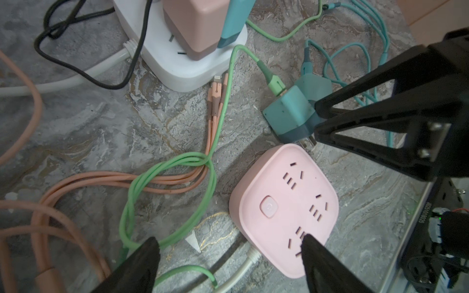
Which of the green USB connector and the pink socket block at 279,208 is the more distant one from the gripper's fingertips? the green USB connector
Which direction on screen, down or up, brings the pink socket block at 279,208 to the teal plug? up
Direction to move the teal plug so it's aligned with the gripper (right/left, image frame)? left
